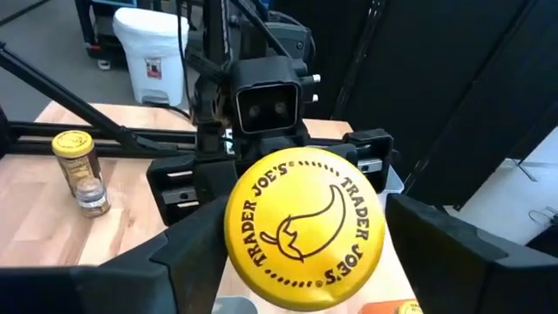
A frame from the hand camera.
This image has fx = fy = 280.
Is the gripper's left side, from the camera's view, the side facing the gold-lidded spice jar seen at [72, 142]? -> yes
Would the lens need a shorter focus distance for the gold-lidded spice jar seen at [72, 142] than for the lid seen at [305, 221]? -> no
Would a student be correct in claiming the camera is closer to the lid seen at [305, 221] than to the gold-lidded spice jar seen at [72, 142]? -> yes
If the lid seen at [305, 221] and the gold-lidded spice jar seen at [72, 142] traded places in a tray, with the lid seen at [305, 221] moving to where the gold-lidded spice jar seen at [72, 142] is, which way in the image would the lid seen at [305, 221] move, right or left? -> left
